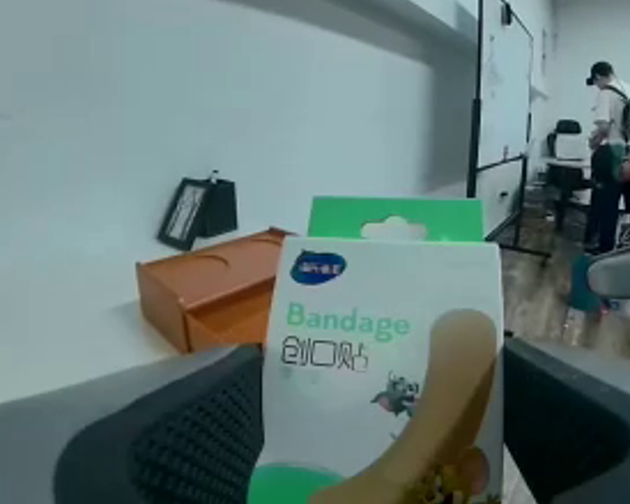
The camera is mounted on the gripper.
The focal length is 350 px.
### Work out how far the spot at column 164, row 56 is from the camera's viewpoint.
76.6 centimeters.

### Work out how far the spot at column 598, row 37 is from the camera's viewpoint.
326.9 centimeters.

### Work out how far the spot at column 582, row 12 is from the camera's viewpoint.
328.6 centimeters.

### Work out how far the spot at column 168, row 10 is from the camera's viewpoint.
72.7 centimeters.

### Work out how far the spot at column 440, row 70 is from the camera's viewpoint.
176.2 centimeters.

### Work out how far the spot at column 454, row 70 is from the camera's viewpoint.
189.6 centimeters.

